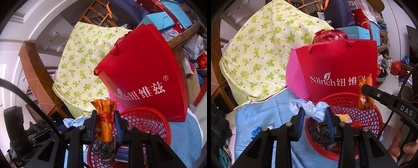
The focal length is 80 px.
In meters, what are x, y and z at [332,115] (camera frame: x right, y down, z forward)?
(0.023, 0.034, 0.096)

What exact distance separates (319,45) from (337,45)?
0.190ft

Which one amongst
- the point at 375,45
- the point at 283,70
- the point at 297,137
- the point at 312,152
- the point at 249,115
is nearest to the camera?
the point at 297,137

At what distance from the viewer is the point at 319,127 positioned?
207 mm

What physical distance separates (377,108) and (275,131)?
0.279 m

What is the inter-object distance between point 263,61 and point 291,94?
59.9cm

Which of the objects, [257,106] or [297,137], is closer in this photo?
[297,137]

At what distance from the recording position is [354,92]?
30.3 centimetres

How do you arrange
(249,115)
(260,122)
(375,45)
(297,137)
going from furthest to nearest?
(249,115)
(260,122)
(375,45)
(297,137)

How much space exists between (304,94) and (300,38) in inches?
18.24

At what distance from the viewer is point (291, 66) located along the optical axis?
20.87 inches

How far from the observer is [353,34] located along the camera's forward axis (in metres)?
0.405

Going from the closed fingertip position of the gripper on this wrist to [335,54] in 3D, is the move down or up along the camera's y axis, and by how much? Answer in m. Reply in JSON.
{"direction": "up", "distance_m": 0.145}

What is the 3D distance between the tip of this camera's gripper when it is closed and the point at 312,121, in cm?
10.1

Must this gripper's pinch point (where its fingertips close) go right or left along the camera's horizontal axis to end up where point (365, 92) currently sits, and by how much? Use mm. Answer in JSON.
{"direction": "right", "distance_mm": 91}

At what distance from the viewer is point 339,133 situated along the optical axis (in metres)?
0.067

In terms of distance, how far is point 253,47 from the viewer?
66.5cm

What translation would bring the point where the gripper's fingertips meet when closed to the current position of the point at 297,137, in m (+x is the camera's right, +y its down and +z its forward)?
(-0.016, 0.013, -0.065)

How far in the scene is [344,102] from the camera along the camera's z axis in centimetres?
30.1

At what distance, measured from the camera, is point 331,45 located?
21.5 cm

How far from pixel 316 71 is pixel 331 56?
0.097 meters

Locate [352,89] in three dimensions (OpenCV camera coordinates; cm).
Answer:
(15.5, 0.4, 29.6)

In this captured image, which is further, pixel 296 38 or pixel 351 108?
pixel 296 38

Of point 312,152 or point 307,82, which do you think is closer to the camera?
point 312,152

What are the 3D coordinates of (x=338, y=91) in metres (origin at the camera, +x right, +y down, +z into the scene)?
(0.101, 0.010, 0.322)

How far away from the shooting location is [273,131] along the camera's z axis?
6.7 cm

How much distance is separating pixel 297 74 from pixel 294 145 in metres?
0.387
